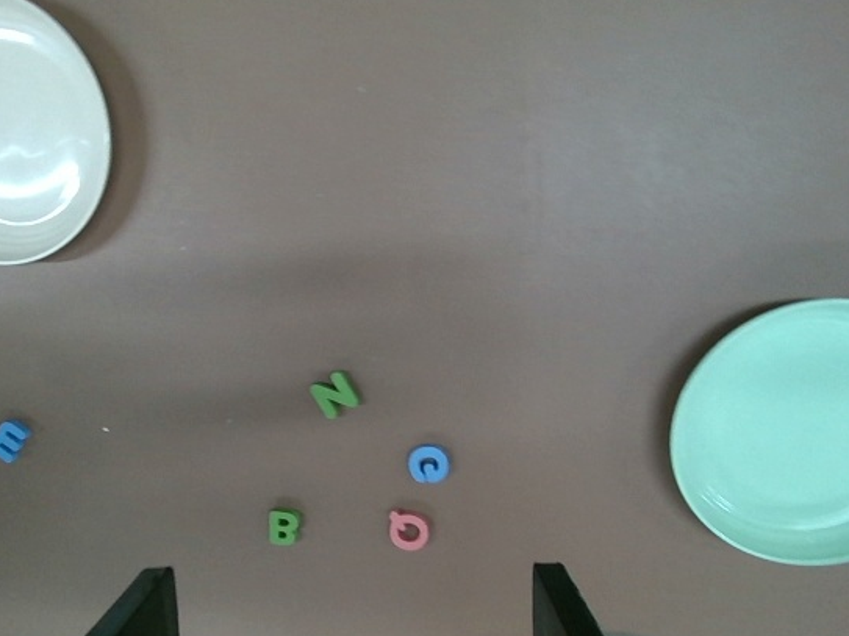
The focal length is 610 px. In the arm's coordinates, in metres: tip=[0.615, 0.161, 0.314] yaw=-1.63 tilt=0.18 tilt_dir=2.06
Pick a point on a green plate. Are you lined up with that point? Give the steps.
Green plate: pixel (798, 432)
Spot straight below the gripper: (438, 348)
Gap right in the image ≈ 0.267 m
Gap up in the image ≈ -0.057 m
Image right, in the arm's axes = (cos(yaw), sin(yaw)) = (cos(-1.63), sin(-1.63)) = (-0.059, -0.998)
Image up, in the arm's axes = (-sin(yaw), cos(yaw)) = (0.998, -0.059)
Move = gap right * image right + gap up * image up = 0.267 * (-0.059, -0.998) + (-0.057) * (0.998, -0.059) = (-0.073, -0.263) m
Goal = tip + move = (0.615, 0.161) + (-0.073, -0.263) = (0.542, -0.102) m
Distance to move = sqrt((-0.073)^2 + (-0.263)^2) = 0.273 m
Lined up (within 0.02 m)? 0.273 >= 0.02, so no
